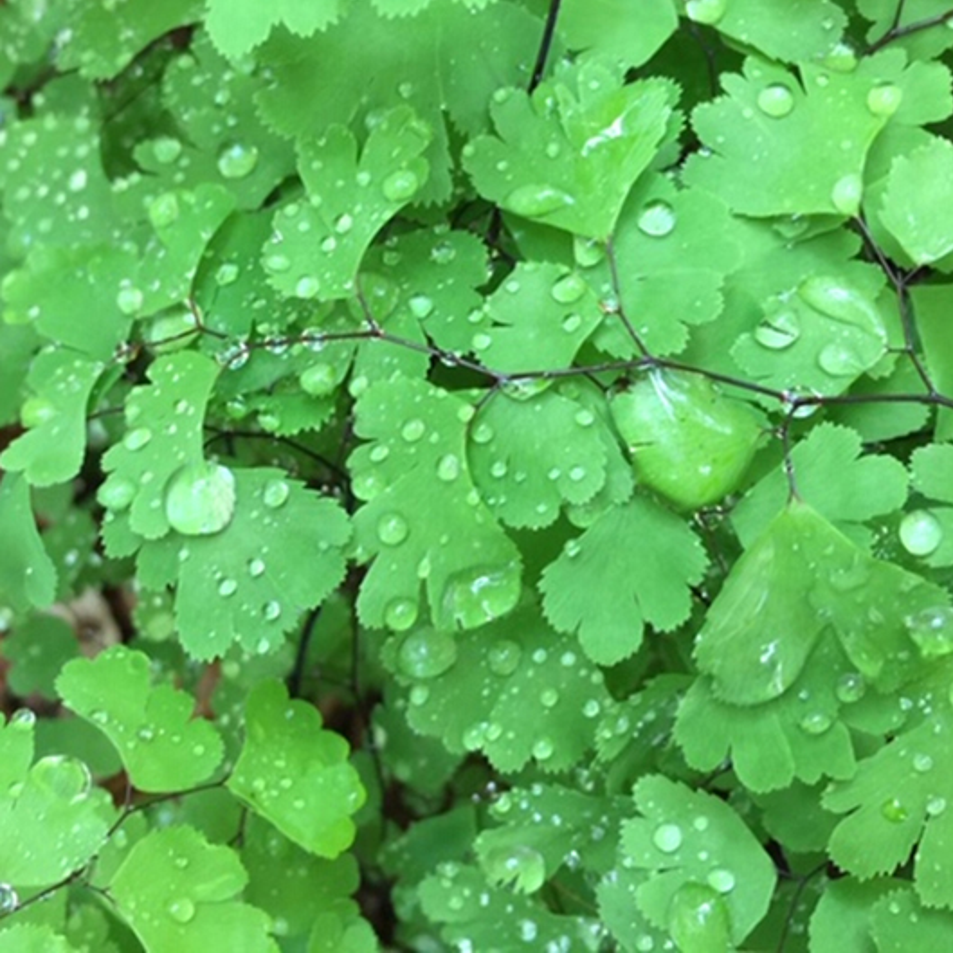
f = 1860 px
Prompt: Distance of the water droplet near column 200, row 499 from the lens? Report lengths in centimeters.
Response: ~12.7cm

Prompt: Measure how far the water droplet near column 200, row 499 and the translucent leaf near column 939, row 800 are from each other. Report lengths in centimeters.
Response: ~5.3cm

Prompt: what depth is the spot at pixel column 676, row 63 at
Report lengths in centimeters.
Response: ~14.1cm

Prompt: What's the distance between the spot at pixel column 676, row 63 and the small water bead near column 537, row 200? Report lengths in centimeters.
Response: ~2.1cm

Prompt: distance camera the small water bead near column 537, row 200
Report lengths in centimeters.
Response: ~12.7cm

